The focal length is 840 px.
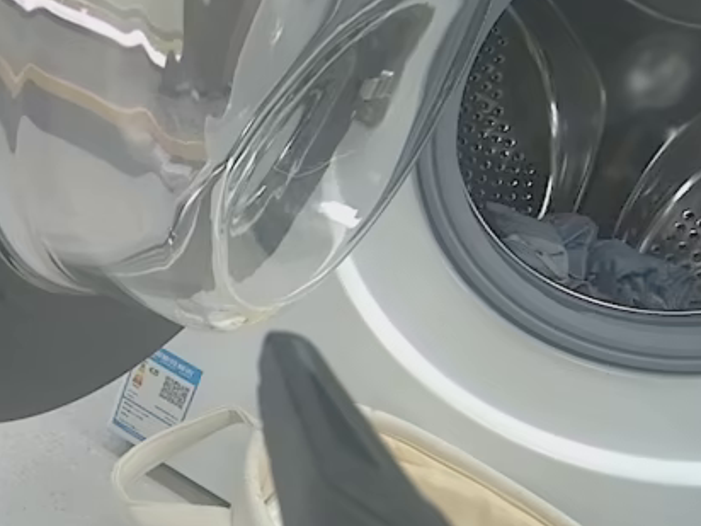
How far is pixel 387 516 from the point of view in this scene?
3.00 inches

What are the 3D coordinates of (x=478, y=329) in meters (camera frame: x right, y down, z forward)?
(0.093, 0.052, 0.699)

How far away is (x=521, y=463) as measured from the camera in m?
0.706

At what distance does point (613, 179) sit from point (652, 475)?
389 millimetres

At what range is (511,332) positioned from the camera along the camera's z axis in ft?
2.281

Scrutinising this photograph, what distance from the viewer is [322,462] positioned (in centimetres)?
8.3

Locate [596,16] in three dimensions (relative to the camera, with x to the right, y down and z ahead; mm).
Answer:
(236, -246, 926)

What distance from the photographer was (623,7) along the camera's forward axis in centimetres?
91.3

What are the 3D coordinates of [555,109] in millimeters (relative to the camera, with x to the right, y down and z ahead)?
(207, -162, 975)

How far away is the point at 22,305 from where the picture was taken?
0.344 m

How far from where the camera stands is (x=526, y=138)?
3.258 feet

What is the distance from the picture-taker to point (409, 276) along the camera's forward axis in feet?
2.288

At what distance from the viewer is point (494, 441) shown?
70.3cm
